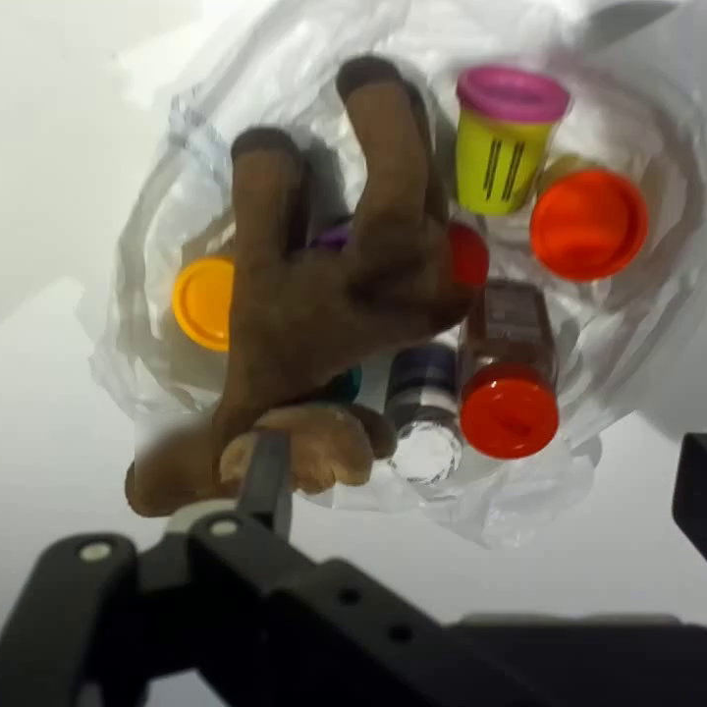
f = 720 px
<question>To drag the red lid away from the brown plush toy, should I pull it leftward in the picture?</question>
<answer>no</answer>
<question>Which side of the photo, bottom or top, should a crop start from so that the red lid disappears before the white-capped bottle at 427,450?</question>
<answer>top</answer>
<question>Seen from the camera, does reaching the upright orange-lidded cup at 588,223 from its left put the hand between the brown plush toy and the upright orange-lidded cup at 588,223?</question>
<answer>yes</answer>
<question>Which of the pink-lidded cup at 504,143 or the brown plush toy would a wiper moving downward from the image's top border reach sooner?</question>
<answer>the pink-lidded cup</answer>
